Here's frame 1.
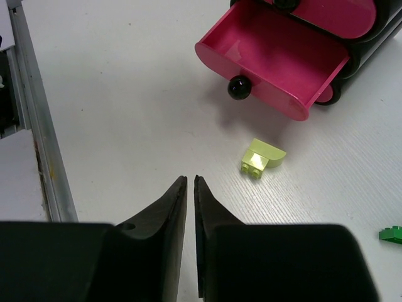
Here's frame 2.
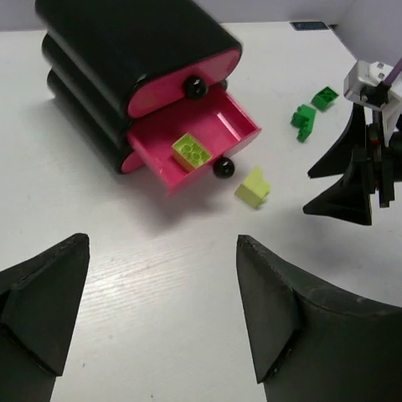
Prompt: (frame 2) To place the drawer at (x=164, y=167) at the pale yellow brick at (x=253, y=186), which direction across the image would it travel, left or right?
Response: right

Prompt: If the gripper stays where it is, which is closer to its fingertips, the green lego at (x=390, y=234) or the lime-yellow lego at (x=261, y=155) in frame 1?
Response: the lime-yellow lego

